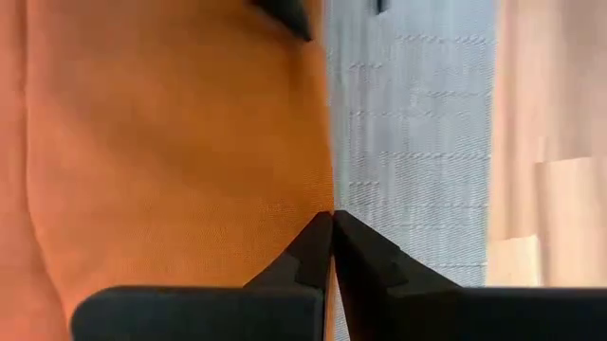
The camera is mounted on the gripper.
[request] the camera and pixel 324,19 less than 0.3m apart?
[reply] yes
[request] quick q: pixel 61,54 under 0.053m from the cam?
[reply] no
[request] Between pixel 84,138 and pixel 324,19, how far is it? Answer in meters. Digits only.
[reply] 0.12
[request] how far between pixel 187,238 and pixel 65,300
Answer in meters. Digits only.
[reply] 0.06
